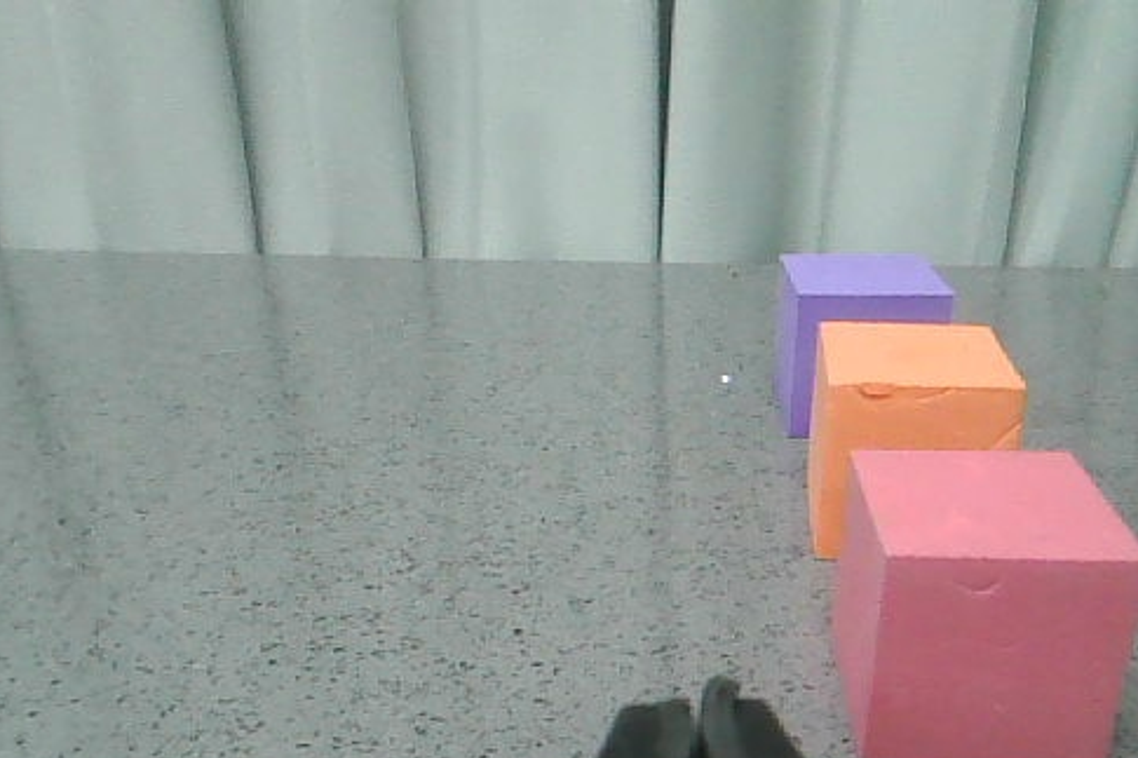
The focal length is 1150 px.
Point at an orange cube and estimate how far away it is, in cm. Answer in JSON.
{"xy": [895, 386], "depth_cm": 34.8}
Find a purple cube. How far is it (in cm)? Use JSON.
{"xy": [827, 287], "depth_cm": 44.7}
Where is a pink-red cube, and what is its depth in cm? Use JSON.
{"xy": [989, 573], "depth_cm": 25.8}
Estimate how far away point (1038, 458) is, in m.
0.306
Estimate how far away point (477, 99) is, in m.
0.647
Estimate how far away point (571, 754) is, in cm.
28.6
